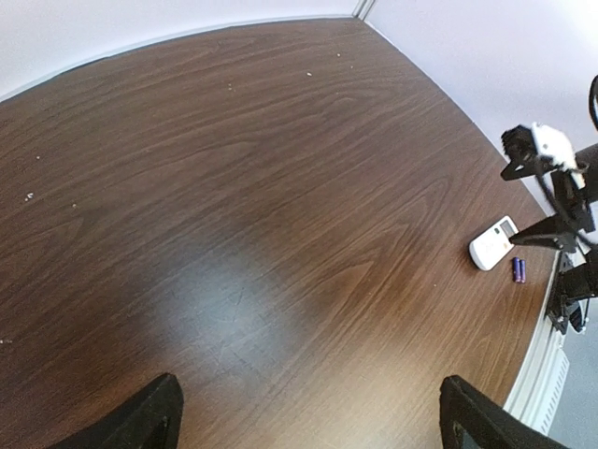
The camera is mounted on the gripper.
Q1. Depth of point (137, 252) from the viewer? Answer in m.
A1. The estimated depth of point (137, 252) from the camera is 0.251 meters.

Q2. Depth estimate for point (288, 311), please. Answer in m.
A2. The range from the camera to point (288, 311) is 0.278 meters.

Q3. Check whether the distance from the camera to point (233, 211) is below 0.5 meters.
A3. Yes

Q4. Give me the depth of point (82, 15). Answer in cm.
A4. The distance from the camera to point (82, 15) is 27.1 centimeters.

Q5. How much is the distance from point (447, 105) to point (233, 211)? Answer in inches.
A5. The direct distance between point (447, 105) and point (233, 211) works out to 20.7 inches.

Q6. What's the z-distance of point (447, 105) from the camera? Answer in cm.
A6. In this image, the depth of point (447, 105) is roughly 58.1 centimeters.

